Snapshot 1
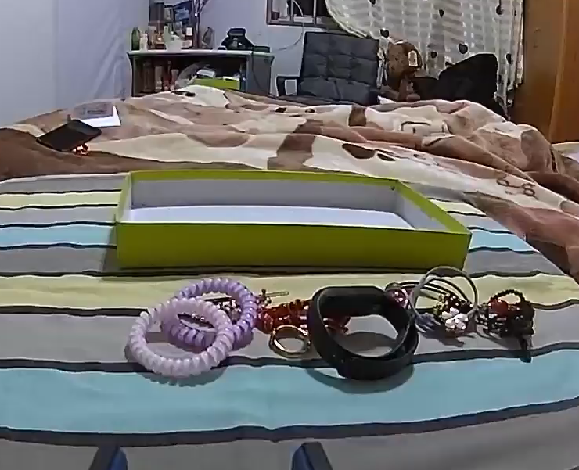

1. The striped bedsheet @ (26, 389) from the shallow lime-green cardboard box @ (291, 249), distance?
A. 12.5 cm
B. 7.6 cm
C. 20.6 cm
C.
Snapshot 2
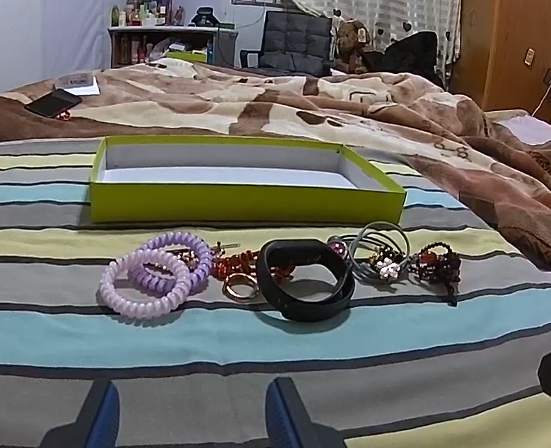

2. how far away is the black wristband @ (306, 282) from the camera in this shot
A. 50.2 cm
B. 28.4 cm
B.
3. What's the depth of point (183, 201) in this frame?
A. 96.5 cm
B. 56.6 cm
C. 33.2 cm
C.
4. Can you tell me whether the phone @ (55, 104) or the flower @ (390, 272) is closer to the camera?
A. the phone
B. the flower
B.
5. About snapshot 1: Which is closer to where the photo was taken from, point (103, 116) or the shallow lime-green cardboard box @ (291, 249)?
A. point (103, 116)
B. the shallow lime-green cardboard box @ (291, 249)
B.
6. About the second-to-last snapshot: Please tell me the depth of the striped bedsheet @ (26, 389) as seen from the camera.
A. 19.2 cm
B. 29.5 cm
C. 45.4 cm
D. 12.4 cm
A.
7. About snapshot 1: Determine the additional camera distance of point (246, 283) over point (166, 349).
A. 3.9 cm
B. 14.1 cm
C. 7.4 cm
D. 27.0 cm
C.
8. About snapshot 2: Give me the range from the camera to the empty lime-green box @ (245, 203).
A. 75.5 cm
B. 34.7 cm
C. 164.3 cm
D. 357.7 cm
B.
